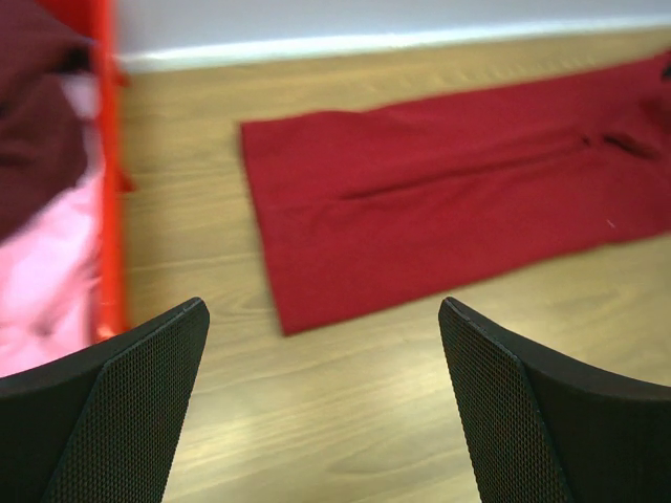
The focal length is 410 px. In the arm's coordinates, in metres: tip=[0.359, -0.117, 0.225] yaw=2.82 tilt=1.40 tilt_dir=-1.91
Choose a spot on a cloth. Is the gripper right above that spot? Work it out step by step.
Cloth: at (399, 203)
Spot straight below the gripper: (305, 408)
Offset right in the image ≈ 0.089 m
Offset up in the image ≈ 0.196 m
Image right, in the arm's axes = (cos(yaw), sin(yaw)) = (cos(2.82), sin(2.82)) = (-0.949, 0.316)
Image up, in the arm's axes = (-sin(yaw), cos(yaw)) = (-0.316, -0.949)
Move = offset right * image right + offset up * image up = 0.089 * (-0.949, 0.316) + 0.196 * (-0.316, -0.949) = (-0.146, -0.158) m
New position = tip + move = (0.359, -0.117) + (-0.146, -0.158) = (0.213, -0.275) m
Length of the move = sqrt((-0.146)^2 + (-0.158)^2) = 0.215 m
Lined up (within 0.02 m)? 0.215 >= 0.02, so no
